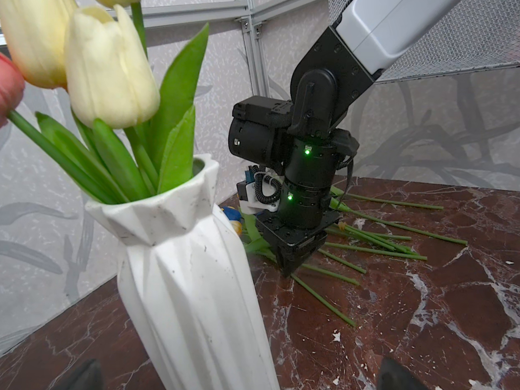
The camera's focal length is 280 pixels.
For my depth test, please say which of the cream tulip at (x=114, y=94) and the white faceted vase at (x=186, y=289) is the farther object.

The white faceted vase.

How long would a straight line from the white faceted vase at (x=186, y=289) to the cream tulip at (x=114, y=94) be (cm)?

Around 8.9 cm.

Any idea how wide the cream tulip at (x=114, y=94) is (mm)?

Around 31 mm.

